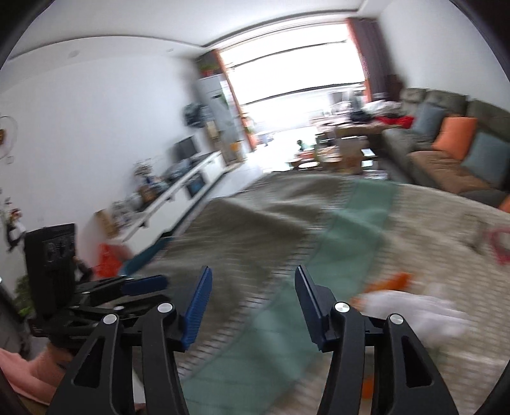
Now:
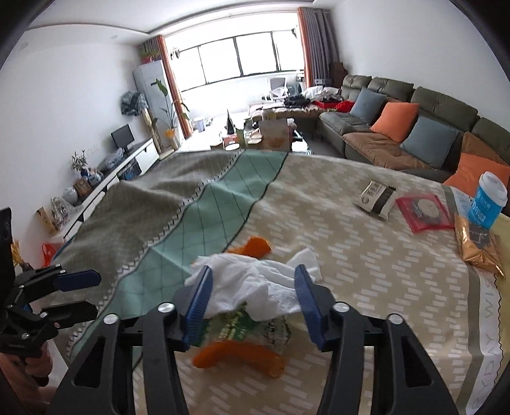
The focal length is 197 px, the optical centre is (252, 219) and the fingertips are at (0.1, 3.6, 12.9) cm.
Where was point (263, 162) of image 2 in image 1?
[376, 192]
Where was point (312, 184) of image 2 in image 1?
[426, 218]
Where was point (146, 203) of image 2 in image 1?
[260, 227]
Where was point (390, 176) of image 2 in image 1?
[479, 210]
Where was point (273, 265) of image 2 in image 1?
[428, 298]
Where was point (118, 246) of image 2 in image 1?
[234, 274]
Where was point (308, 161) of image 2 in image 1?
[418, 194]
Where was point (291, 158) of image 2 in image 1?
[403, 189]
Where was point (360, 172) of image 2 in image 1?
[459, 207]
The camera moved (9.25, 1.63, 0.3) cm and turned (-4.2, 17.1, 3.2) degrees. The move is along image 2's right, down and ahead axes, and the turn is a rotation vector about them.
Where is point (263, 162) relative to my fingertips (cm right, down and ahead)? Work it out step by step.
Same point in image 1: (376, 192)
Lens distortion: too large to triangulate
Depth: about 30.4 cm
Right of the camera: about 1.8 cm
Down from the camera: about -9.1 cm
From the fingertips = (right, down, depth) - fingertips = (1.8, -9.1, 30.4) - (0.1, 3.6, 12.9) = (1.7, -12.7, 17.5) cm
Between the fingers? no
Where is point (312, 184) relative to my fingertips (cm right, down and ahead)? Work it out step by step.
Same point in image 1: (426, 218)
Lens distortion: too large to triangulate
Depth: about 25.1 cm
Right of the camera: about 8.0 cm
Down from the camera: about -4.7 cm
From the fingertips = (right, down, depth) - fingertips = (8.0, -4.7, 25.1) - (0.1, 3.6, 12.9) = (7.9, -8.3, 12.2) cm
Between the fingers? no
